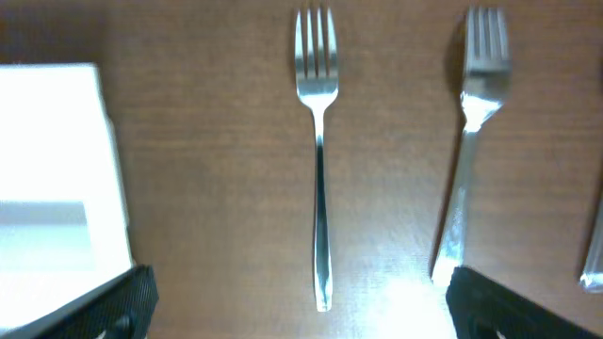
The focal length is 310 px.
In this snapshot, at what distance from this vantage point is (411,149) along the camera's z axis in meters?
0.207

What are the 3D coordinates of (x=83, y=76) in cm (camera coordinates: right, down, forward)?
(-10.9, -4.7, 15.4)

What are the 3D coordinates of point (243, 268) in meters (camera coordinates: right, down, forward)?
(-0.041, 0.075, 0.228)

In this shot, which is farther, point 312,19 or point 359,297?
point 359,297

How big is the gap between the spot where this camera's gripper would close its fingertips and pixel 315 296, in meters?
0.151

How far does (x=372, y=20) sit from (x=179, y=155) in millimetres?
155

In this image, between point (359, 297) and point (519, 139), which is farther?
point (359, 297)

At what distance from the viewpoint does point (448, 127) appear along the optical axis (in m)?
0.203

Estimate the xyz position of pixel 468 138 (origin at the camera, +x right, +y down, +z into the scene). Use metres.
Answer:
(0.114, -0.020, 0.203)

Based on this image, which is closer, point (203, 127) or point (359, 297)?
point (203, 127)

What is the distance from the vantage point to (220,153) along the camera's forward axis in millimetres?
210

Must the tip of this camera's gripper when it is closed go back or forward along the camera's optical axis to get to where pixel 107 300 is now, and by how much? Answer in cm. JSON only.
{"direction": "back", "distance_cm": 2.3}

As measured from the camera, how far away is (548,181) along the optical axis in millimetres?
209

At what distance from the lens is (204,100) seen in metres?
0.203

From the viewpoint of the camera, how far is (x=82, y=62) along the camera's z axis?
0.200 metres

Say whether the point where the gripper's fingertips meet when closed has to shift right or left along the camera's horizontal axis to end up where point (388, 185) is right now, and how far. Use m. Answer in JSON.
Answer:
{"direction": "right", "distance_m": 0.063}

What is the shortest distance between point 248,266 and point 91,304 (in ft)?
0.545

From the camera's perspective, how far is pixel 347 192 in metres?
0.214

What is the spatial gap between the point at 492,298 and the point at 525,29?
19.2 cm

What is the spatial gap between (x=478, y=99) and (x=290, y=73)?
0.385 feet

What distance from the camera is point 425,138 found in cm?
20.5

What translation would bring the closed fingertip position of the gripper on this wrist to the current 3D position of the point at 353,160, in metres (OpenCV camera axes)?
(0.038, -0.040, 0.114)

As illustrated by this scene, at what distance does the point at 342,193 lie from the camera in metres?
0.214

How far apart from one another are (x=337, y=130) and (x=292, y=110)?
0.108 feet

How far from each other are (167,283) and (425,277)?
19.5 cm
